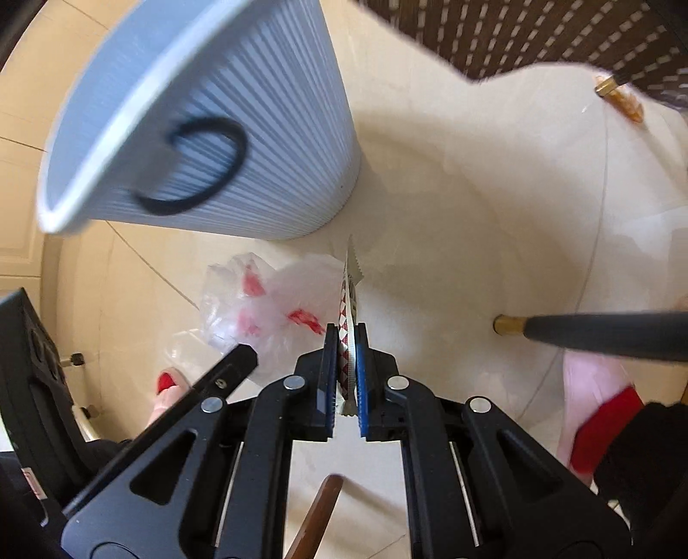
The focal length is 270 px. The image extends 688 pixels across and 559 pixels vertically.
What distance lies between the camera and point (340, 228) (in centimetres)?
33.4

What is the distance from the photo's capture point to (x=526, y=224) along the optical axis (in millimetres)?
290

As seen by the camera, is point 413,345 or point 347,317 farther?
point 413,345

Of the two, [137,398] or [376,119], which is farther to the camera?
[137,398]

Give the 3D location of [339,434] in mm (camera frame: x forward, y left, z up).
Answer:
(325, 10, -241)

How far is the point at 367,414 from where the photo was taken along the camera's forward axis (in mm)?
70

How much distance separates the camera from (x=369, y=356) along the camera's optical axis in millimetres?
96

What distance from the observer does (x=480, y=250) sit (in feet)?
0.994

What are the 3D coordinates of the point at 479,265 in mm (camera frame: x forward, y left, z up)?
(303, -166, 0)

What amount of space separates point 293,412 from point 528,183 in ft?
1.233

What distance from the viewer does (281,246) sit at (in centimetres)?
35.0

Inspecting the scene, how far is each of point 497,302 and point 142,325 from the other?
24.39 inches

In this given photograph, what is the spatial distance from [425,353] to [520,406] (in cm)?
18.0

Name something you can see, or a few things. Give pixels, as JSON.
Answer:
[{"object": "flat red-and-white checkered wrapper", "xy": [351, 296]}, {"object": "bin", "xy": [206, 120]}, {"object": "brown patterned seat", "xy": [537, 34]}]

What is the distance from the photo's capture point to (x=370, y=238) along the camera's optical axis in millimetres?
326

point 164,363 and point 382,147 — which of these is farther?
point 164,363

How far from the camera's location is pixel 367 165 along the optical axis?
1.092 ft

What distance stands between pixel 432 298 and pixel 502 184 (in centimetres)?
17.9
